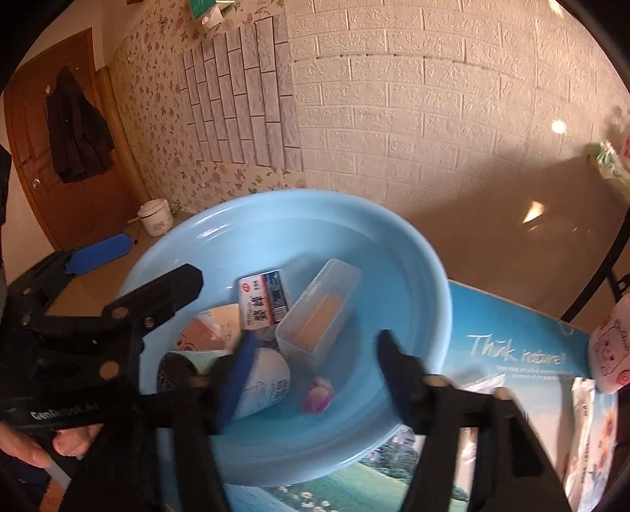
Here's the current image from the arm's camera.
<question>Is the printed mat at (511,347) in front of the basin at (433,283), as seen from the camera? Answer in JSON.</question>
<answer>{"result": false}</answer>
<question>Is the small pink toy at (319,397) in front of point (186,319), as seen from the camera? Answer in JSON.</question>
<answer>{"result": true}</answer>
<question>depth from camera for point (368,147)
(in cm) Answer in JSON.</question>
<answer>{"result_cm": 63.3}</answer>
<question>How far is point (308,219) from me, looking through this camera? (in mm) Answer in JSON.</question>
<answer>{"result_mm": 248}</answer>
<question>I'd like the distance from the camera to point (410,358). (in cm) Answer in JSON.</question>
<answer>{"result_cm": 8.3}</answer>
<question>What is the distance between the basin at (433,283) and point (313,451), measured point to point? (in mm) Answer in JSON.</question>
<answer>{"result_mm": 117}</answer>
